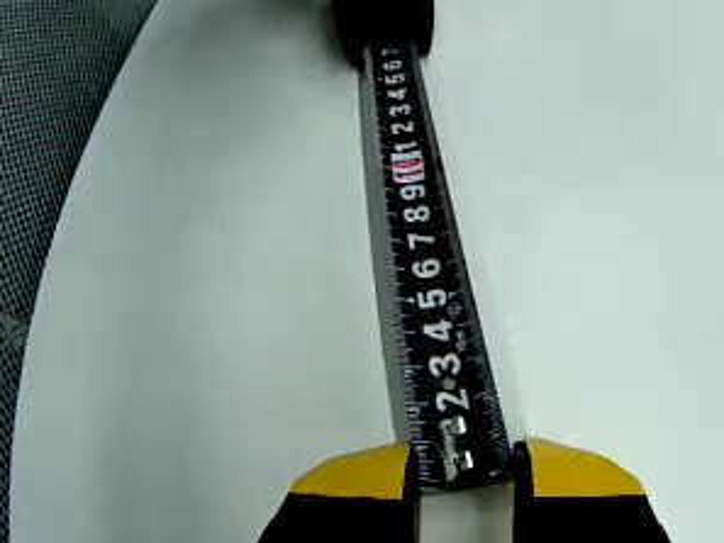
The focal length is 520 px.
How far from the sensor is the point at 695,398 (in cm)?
12.3

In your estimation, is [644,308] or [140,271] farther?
[140,271]

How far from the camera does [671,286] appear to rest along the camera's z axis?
14.1 cm

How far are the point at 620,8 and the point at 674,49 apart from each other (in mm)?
43

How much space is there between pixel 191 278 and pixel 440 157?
101mm

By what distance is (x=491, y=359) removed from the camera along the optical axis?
0.147 meters

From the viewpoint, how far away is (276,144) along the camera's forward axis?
0.212m

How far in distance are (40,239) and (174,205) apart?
105mm

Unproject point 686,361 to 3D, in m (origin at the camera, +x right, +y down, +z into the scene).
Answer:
(0.093, 0.030, 0.129)

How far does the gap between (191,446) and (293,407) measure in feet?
0.122

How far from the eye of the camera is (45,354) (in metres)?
0.182

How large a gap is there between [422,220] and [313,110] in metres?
0.088

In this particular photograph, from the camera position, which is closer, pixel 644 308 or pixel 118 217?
pixel 644 308

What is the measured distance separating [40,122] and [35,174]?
0.034 meters

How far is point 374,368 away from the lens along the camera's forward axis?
0.153 metres

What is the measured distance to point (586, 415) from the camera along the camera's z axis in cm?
13.1

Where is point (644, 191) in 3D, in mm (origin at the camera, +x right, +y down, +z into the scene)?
(99, -26, 160)

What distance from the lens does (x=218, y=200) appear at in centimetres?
20.3

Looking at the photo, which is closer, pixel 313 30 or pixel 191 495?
pixel 191 495

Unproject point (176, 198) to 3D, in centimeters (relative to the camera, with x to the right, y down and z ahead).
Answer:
(-8.0, -2.8, 20.9)

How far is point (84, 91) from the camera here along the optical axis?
285mm

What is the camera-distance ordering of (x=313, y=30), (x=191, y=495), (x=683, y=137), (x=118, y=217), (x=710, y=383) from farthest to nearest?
(x=313, y=30), (x=118, y=217), (x=683, y=137), (x=191, y=495), (x=710, y=383)

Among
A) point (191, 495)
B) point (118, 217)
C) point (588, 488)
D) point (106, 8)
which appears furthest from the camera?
point (106, 8)
